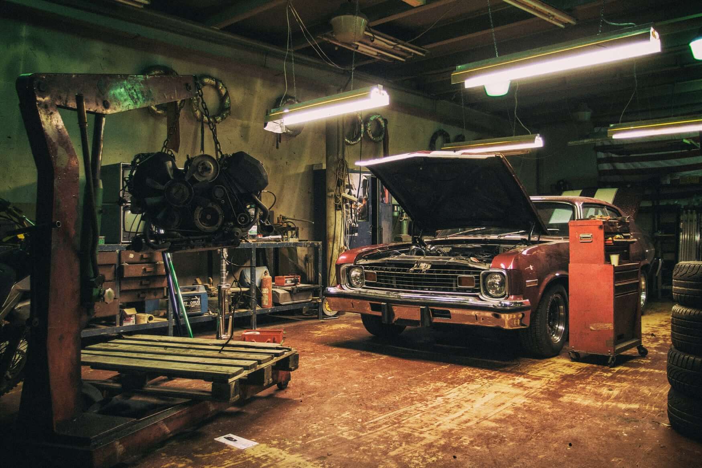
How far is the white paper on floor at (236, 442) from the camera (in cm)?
292.0
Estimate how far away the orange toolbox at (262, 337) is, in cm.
476.6
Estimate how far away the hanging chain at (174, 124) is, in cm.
339.1
